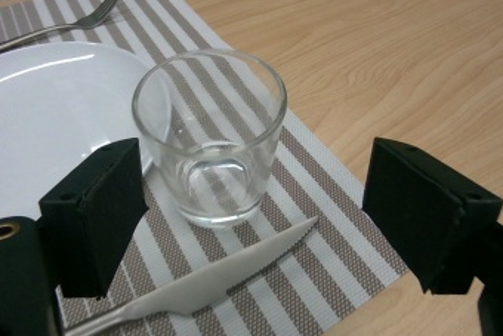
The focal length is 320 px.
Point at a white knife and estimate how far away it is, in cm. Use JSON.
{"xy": [219, 277], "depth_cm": 18.4}
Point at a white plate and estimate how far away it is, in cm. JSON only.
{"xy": [12, 132], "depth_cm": 25.0}
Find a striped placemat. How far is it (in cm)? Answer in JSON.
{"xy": [336, 215], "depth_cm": 21.1}
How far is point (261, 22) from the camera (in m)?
0.338
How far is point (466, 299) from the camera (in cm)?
18.1
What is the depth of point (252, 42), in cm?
32.0
